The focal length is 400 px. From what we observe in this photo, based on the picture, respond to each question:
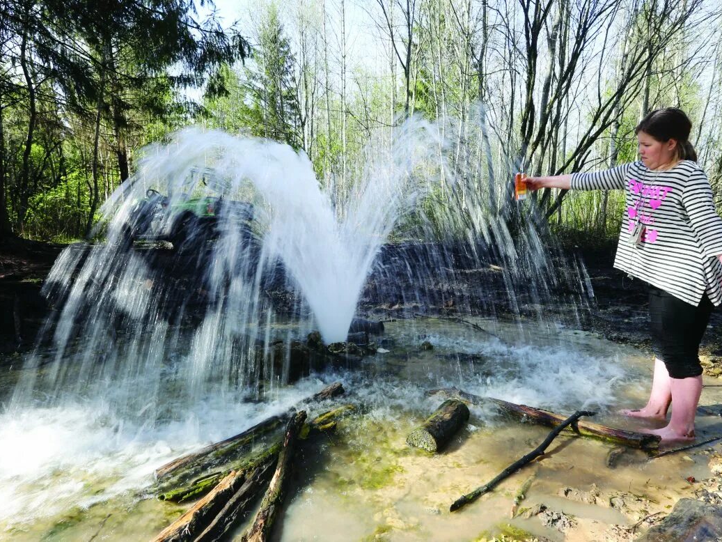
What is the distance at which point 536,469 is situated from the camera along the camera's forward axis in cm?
244

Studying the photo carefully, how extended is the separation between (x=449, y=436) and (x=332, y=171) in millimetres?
18165

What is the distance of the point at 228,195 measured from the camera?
6729 millimetres

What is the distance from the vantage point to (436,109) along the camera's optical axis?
11.2 meters

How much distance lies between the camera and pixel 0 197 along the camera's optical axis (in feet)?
20.3

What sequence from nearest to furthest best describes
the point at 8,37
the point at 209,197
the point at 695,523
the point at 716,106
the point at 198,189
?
the point at 695,523
the point at 8,37
the point at 209,197
the point at 198,189
the point at 716,106

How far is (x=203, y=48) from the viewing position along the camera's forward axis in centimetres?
786

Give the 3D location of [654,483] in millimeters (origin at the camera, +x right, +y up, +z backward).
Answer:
(1641, -1188, -2268)

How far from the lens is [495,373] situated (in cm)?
407

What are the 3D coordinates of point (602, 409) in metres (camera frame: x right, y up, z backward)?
(1.94, -1.11, -3.25)

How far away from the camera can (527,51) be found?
6.96 metres

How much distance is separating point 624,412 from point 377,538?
7.58 feet

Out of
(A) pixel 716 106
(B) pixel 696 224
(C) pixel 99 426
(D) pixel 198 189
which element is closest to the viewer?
(B) pixel 696 224

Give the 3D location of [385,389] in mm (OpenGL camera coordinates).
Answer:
(226, -1107, -3721)

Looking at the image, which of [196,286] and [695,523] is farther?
[196,286]

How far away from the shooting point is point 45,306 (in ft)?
17.7

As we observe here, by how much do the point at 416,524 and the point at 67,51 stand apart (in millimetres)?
9903

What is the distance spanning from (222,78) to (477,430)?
29.5ft

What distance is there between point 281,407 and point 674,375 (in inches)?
111

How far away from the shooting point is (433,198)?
9760 millimetres

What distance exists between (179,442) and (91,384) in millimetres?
1699

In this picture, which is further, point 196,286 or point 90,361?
point 196,286

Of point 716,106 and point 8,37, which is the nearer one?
point 8,37
